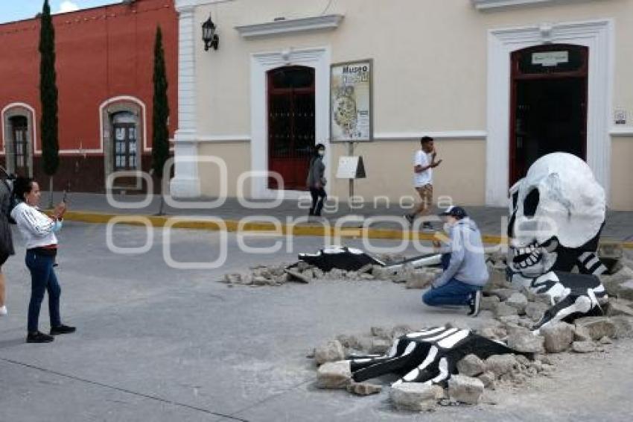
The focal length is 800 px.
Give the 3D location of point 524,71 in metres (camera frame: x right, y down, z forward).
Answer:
(4.23, -2.84, 16.25)

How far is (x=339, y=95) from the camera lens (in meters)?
17.8

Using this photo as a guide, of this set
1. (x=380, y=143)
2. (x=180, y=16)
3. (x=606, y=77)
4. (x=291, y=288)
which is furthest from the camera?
(x=180, y=16)

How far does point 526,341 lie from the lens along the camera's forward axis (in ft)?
18.6

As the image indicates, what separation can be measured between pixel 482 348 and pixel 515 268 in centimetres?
298

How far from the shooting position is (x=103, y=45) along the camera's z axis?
78.3ft

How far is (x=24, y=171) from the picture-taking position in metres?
26.9

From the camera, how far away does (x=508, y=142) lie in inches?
644

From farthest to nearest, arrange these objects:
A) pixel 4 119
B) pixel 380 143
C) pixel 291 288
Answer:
pixel 4 119 > pixel 380 143 > pixel 291 288

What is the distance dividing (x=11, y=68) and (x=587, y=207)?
2326 centimetres

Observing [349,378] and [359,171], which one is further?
[359,171]

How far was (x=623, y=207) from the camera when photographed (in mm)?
15227

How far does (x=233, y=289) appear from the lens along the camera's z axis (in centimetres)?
909

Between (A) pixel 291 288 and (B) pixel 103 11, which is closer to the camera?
(A) pixel 291 288

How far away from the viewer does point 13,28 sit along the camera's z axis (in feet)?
87.7

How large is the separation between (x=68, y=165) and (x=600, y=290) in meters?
20.7

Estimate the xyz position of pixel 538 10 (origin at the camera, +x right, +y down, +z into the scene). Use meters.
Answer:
(4.35, -3.94, 15.70)

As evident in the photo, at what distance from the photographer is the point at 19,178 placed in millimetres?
6977

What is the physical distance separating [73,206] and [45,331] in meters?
13.2

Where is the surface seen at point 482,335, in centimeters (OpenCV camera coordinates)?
(122, 92, 590)

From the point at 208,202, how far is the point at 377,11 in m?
6.17

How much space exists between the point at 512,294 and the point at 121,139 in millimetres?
18127

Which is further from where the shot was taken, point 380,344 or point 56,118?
point 56,118
